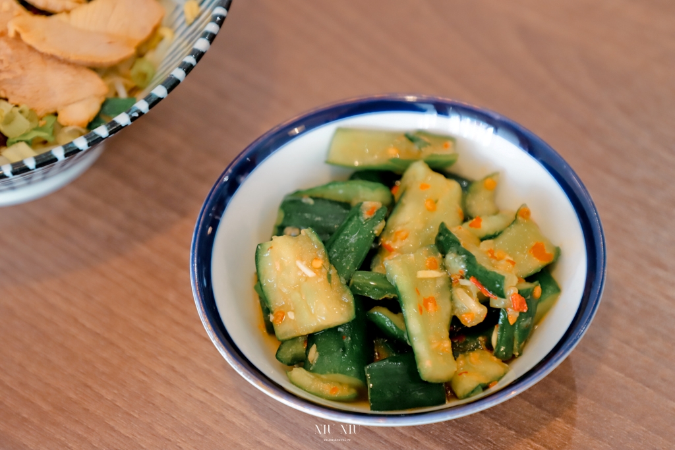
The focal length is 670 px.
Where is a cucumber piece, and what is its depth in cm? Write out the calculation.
Pixel: (425, 310)
Edges: (413, 253), (440, 382)
Apparent size = sqrt((440 - 413)^2 + (382 - 253)^2) = 132 px
True size ≈ 3.7 cm
Depth = focal length * true size / apparent size = 670 * 3.7 / 132 = 18.8 cm
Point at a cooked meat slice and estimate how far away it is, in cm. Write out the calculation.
Pixel: (72, 41)
Edges: (9, 25), (132, 55)
Apparent size = sqrt((132 - 9)^2 + (55 - 25)^2) = 127 px
True size ≈ 4.6 cm
Depth = focal length * true size / apparent size = 670 * 4.6 / 127 = 24.3 cm
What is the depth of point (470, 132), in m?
0.229
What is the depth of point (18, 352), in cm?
22.4
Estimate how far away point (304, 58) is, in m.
0.297
